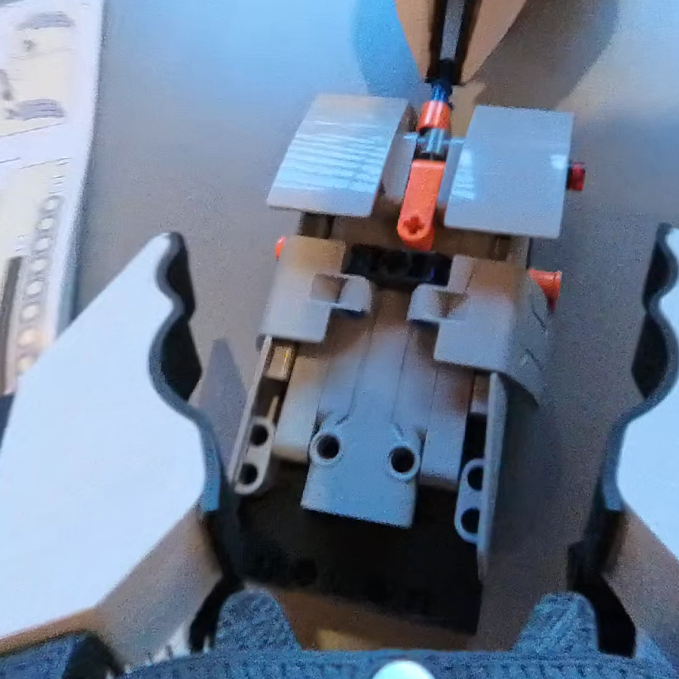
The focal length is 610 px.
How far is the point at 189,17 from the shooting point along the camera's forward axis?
0.236 meters

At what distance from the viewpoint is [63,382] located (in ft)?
0.313

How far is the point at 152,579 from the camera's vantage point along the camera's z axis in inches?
2.79

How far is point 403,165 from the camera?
0.454ft

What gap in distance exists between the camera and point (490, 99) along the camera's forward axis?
19.3 centimetres

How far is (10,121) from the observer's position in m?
0.238

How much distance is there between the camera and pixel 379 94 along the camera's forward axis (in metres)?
0.204

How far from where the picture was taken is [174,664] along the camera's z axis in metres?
0.059
